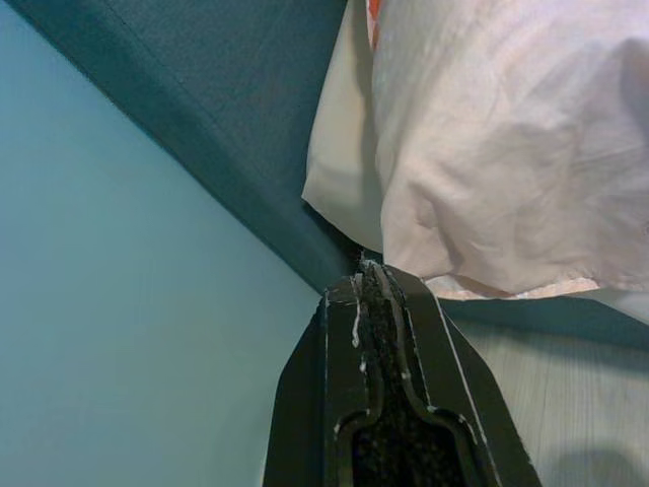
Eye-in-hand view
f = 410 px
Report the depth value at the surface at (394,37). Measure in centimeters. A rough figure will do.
The surface at (394,37) sits about 31 cm away.
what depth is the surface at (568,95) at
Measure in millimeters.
Looks like 206 mm.
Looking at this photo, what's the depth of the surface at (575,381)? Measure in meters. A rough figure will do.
About 0.59 m from the camera.
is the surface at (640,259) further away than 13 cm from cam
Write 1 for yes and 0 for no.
1
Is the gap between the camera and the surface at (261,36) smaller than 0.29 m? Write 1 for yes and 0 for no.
0
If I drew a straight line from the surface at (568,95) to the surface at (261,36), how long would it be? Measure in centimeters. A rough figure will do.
Around 31 cm.
